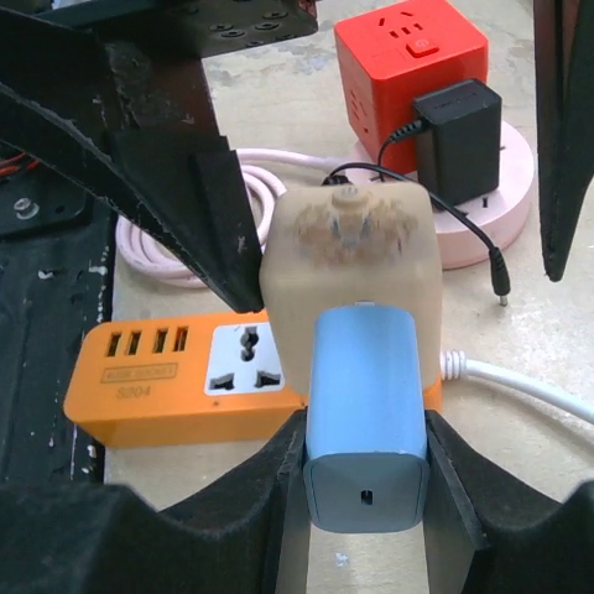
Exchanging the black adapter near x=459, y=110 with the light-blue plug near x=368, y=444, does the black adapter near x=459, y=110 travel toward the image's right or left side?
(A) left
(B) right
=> (A)
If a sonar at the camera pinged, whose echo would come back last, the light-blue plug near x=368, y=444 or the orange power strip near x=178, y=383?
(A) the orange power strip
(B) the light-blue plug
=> (A)
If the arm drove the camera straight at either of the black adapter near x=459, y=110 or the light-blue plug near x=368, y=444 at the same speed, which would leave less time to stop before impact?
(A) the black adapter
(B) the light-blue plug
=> (B)
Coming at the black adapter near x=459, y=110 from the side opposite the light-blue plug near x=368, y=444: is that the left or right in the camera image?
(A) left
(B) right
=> (B)
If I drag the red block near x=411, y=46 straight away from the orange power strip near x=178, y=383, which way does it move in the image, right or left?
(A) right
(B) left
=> (A)
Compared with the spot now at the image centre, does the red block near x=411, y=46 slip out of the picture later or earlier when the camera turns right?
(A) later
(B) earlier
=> (A)
